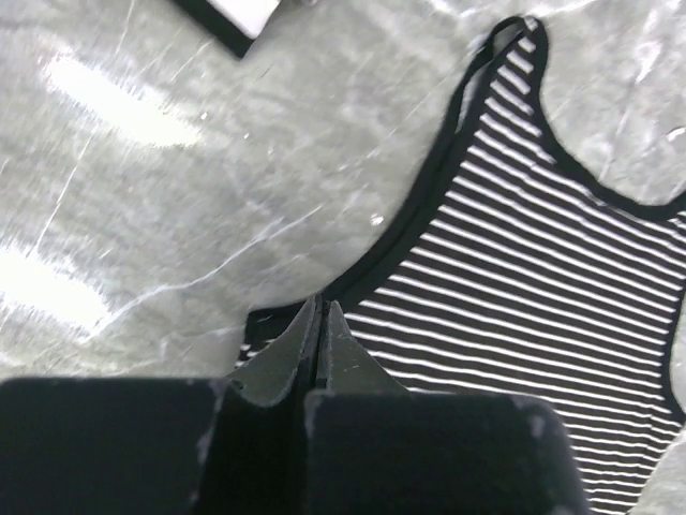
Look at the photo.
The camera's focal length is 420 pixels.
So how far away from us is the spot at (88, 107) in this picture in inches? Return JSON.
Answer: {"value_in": 7.0}
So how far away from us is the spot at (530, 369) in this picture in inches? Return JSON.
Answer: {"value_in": 12.1}
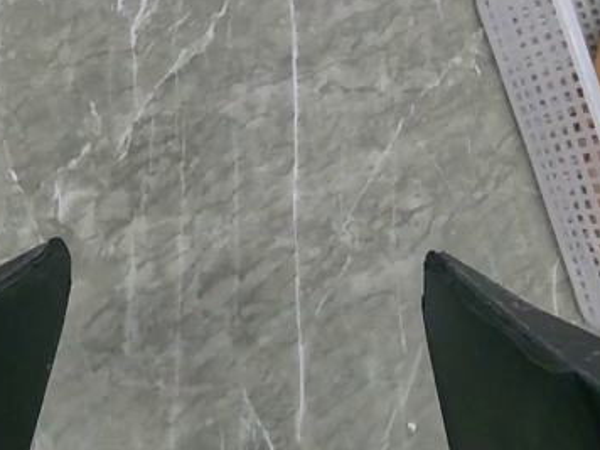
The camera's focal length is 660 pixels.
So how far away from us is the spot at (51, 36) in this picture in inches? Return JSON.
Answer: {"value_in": 14.2}
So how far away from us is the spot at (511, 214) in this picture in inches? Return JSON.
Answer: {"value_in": 19.7}
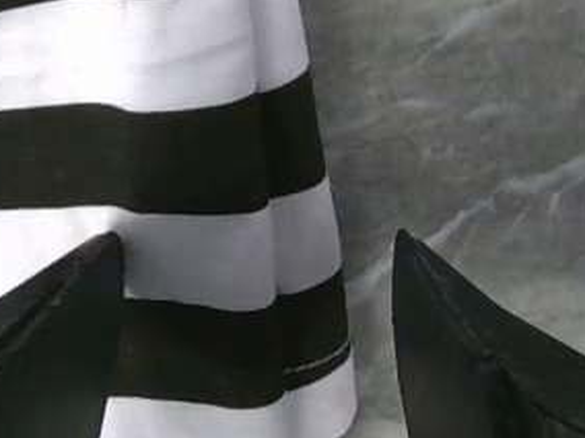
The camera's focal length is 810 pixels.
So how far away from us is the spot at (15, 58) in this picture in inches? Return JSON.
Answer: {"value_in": 5.2}
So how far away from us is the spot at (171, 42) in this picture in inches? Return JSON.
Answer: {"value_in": 5.0}
